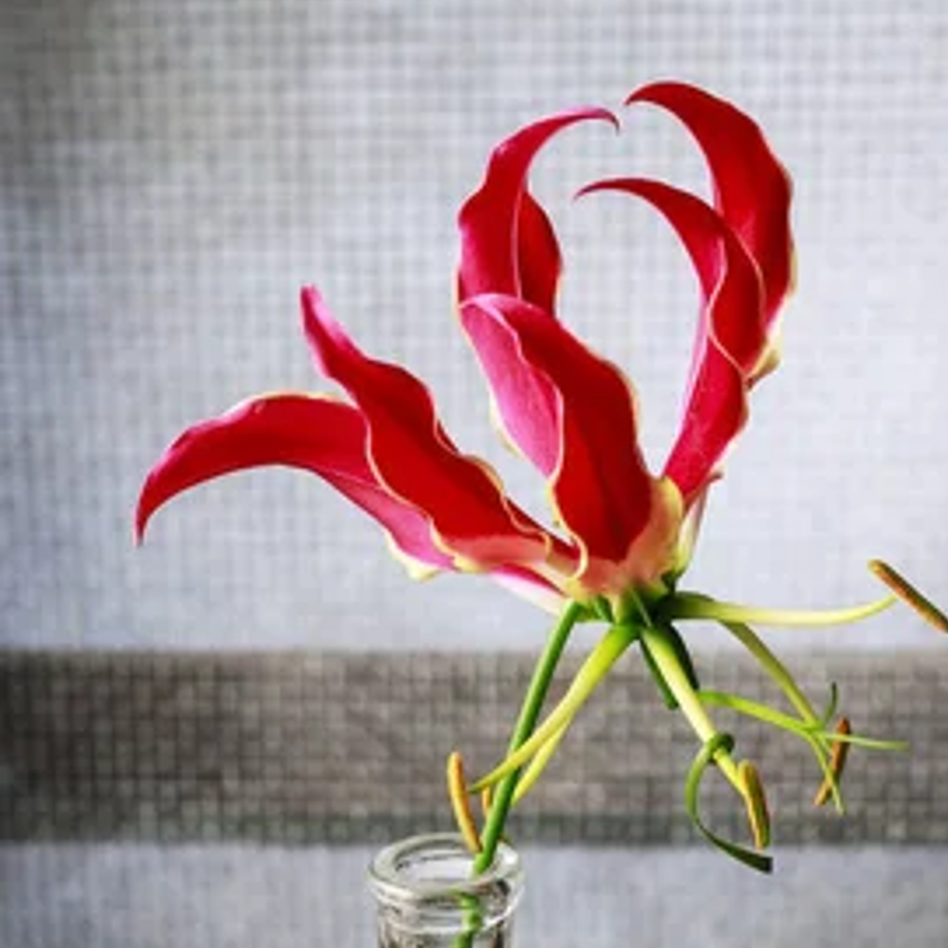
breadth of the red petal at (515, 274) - 1.7 centimetres
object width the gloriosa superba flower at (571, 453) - 12.8 centimetres
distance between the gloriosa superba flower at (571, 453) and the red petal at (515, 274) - 3.9 centimetres
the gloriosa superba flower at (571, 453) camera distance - 74.2 centimetres
